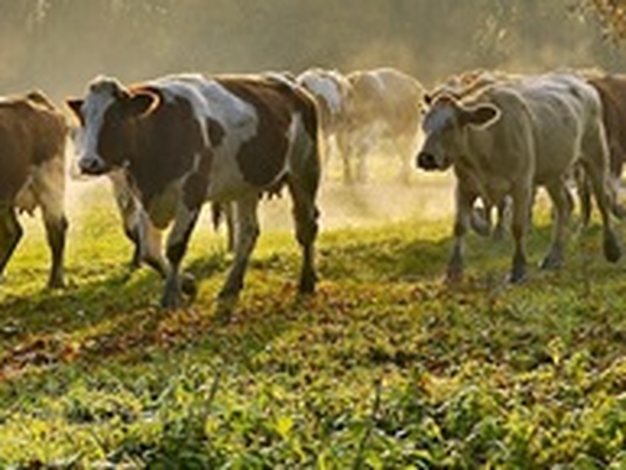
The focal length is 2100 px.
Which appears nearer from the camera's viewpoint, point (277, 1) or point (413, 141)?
point (413, 141)

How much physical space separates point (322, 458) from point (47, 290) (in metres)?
14.8

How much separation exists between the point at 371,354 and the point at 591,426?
4964mm

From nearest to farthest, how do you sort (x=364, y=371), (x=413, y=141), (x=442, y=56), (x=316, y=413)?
1. (x=316, y=413)
2. (x=364, y=371)
3. (x=413, y=141)
4. (x=442, y=56)

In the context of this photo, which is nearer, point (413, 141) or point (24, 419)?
point (24, 419)

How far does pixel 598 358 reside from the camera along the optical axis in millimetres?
14669

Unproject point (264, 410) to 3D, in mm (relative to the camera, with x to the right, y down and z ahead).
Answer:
(-260, 947, 11484)

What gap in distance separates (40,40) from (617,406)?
219 feet

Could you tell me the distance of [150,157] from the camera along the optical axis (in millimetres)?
22218

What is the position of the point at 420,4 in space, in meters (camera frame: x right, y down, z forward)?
(3.77, -8.13, 73.74)

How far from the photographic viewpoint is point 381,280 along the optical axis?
2427 cm

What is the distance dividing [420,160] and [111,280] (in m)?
4.07

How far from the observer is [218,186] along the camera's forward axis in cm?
2252

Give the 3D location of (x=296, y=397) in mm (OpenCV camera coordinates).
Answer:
(-93, 968, 12649)

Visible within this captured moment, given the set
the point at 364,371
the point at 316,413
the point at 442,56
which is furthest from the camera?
the point at 442,56

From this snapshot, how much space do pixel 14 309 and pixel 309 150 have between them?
12.3ft

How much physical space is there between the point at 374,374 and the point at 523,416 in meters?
3.05

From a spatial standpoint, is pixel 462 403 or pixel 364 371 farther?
pixel 364 371

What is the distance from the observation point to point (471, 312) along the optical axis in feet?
60.7

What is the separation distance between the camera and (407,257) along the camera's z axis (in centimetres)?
2661

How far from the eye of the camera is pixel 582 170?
27.6 metres

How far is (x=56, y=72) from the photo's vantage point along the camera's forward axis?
7669 centimetres

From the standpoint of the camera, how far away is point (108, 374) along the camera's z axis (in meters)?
15.7
